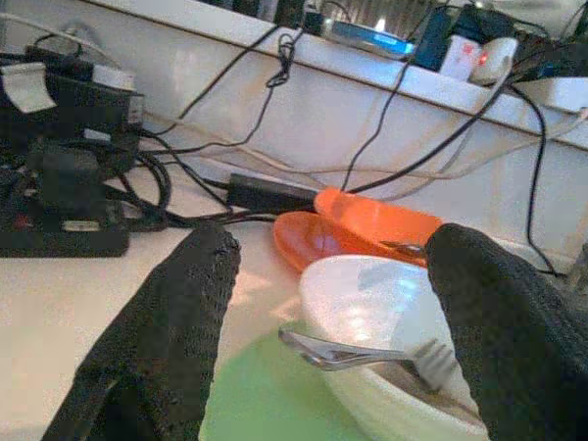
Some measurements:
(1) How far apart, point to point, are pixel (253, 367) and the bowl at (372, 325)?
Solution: ~8.5 cm
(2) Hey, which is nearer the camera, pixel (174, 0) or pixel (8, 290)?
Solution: pixel (8, 290)
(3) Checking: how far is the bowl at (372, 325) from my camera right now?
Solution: ~26.2 cm
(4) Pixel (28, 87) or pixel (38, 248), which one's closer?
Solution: pixel (38, 248)
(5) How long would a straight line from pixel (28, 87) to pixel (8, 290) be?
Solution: ~25.9 cm
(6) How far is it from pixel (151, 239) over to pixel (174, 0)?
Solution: ~33.0 cm
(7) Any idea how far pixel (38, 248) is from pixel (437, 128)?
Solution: ~49.4 cm
